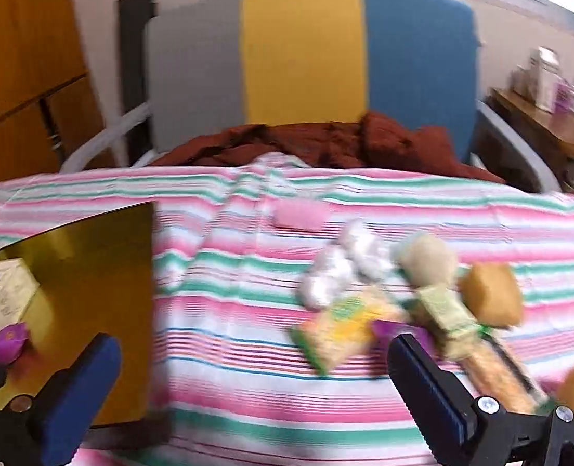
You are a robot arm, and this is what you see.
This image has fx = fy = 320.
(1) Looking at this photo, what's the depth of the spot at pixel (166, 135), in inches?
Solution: 42.0 inches.
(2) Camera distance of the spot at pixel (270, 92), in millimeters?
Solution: 921 millimeters.
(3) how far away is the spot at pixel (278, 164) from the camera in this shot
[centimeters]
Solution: 51.4 centimeters.
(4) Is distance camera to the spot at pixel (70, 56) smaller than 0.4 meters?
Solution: Nope.
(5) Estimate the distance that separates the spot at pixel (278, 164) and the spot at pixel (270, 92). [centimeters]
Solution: 52.1 centimeters.
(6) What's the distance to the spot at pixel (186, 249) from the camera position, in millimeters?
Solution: 378 millimeters.
